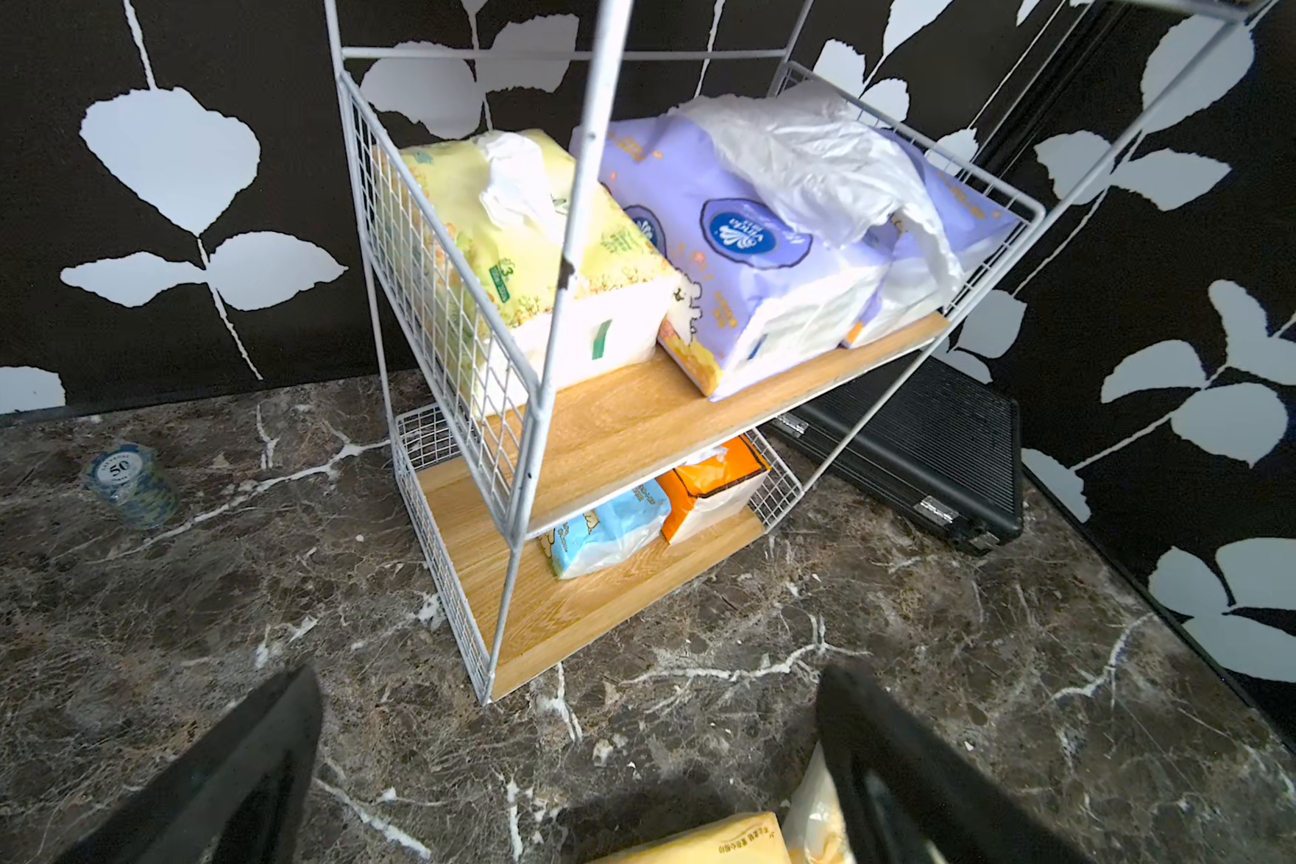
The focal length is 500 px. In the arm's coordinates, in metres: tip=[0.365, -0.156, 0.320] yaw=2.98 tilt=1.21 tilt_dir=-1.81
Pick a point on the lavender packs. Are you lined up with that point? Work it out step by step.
Lavender packs: at (724, 237)
Spot straight below the gripper: (489, 830)
Error right in the image ≈ 0.056 m
Error up in the image ≈ 0.152 m
Image right, in the arm's axes = (cos(yaw), sin(yaw)) = (cos(2.98), sin(2.98)) = (-0.987, 0.161)
Image up, in the arm's axes = (-sin(yaw), cos(yaw)) = (-0.161, -0.987)
Move = error right × image right + error up × image up = 0.056 × (-0.987, 0.161) + 0.152 × (-0.161, -0.987) = (-0.080, -0.141) m
Goal = tip + move = (0.365, -0.156) + (-0.080, -0.141) = (0.285, -0.297) m
Distance to move = √((-0.080)² + (-0.141)²) = 0.162 m
Lined up (within 0.02 m)? 0.162 ≥ 0.02, so no
